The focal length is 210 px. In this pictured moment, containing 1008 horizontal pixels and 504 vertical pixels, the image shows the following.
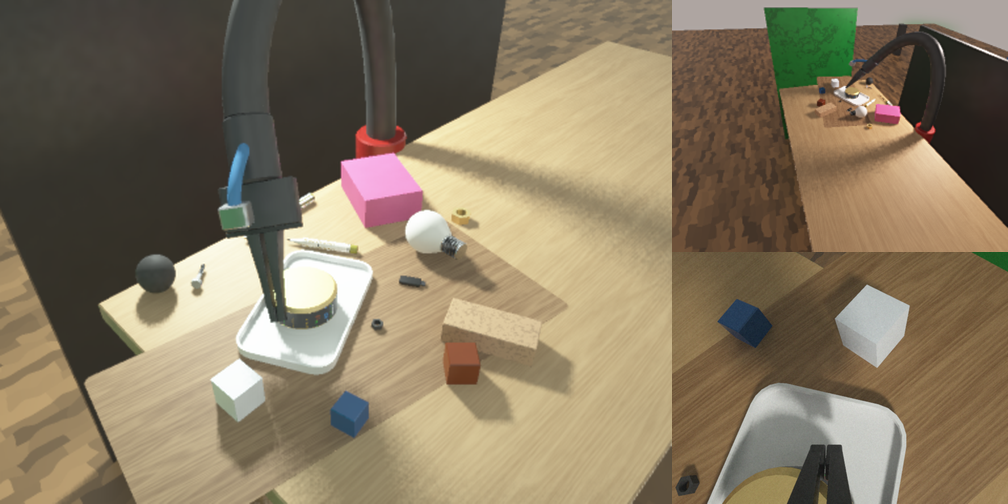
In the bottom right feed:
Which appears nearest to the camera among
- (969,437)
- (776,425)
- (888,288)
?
(969,437)

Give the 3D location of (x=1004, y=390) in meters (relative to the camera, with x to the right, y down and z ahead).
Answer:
(0.117, 0.009, 0.146)

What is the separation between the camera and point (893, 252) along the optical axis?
215mm

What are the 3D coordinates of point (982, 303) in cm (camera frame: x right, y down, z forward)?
(12.1, -6.4, 17.4)

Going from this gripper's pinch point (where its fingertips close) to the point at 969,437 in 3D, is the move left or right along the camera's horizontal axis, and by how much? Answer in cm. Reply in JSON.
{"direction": "right", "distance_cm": 9.5}

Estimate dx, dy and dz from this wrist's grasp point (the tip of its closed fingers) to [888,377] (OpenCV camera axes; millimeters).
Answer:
(47, -45, 41)

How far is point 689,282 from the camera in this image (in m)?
0.259

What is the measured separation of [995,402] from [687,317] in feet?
1.018

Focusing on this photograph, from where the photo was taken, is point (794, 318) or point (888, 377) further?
point (794, 318)

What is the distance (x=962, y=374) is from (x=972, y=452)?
2.22 inches

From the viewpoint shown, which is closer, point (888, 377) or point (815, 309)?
point (888, 377)

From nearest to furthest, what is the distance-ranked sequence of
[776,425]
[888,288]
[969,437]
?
[969,437] < [776,425] < [888,288]

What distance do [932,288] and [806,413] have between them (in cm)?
16.0

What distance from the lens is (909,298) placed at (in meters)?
0.190

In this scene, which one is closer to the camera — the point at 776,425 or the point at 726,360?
the point at 776,425

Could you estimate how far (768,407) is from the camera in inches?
6.71

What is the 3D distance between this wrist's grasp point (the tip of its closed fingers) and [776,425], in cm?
5.9

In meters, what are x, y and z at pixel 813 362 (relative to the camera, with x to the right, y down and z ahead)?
(-0.023, -0.013, 0.182)

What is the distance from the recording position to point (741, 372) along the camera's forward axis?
19.3 centimetres

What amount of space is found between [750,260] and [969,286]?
0.805ft

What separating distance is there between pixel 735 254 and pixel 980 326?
0.958 ft

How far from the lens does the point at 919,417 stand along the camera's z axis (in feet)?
0.489

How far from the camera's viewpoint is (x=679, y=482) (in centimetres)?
15.7

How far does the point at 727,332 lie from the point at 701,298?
72mm

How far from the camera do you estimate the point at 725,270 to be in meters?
0.256

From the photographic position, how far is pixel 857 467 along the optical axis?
0.463 ft
